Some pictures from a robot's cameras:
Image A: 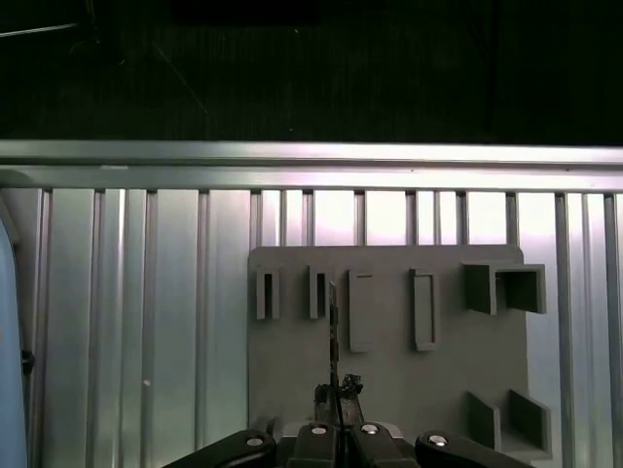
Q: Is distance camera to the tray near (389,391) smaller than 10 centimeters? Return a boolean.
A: False
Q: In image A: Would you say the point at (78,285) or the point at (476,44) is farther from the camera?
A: point at (476,44)
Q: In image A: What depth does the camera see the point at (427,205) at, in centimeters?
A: 30.0
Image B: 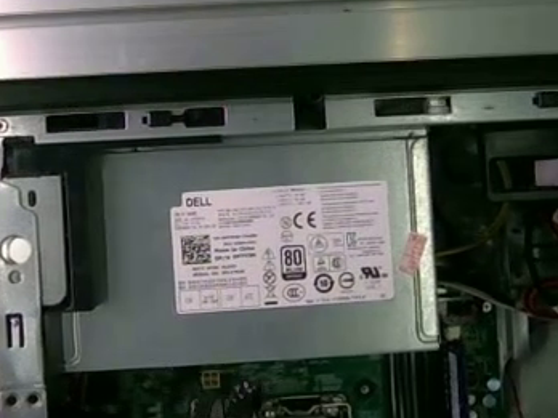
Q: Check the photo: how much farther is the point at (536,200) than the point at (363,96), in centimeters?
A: 16.0
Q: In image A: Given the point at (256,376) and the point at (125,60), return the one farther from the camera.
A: point at (125,60)
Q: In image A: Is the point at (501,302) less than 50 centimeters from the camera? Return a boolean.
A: True
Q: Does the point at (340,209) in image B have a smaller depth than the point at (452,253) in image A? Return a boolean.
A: True
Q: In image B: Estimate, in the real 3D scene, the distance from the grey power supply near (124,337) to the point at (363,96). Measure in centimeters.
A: 11.7
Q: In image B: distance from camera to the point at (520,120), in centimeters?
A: 23.2
